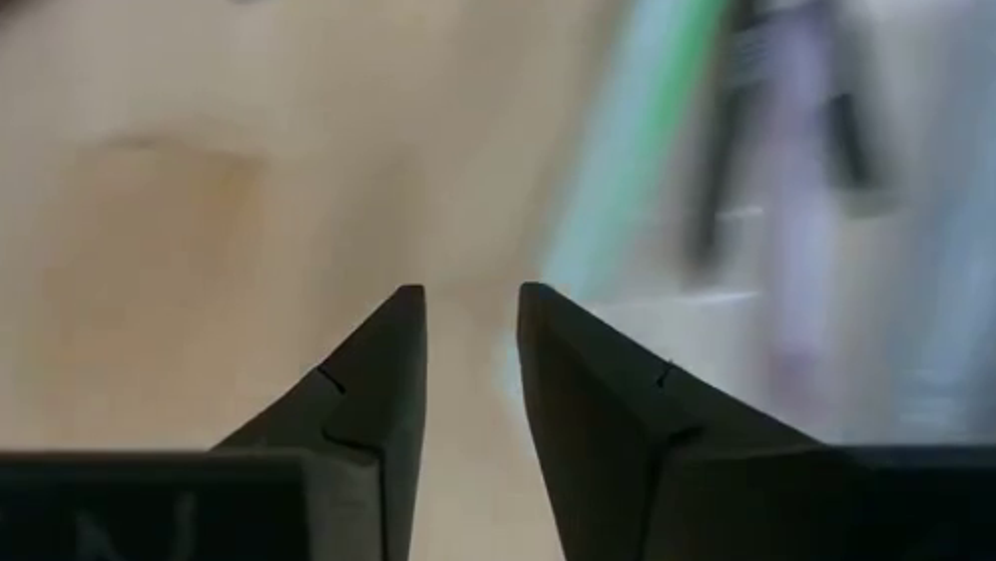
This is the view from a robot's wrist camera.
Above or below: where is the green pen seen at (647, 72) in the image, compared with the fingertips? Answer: above
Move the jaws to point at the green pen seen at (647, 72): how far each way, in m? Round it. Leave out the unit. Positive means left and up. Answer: (-0.06, 0.03)
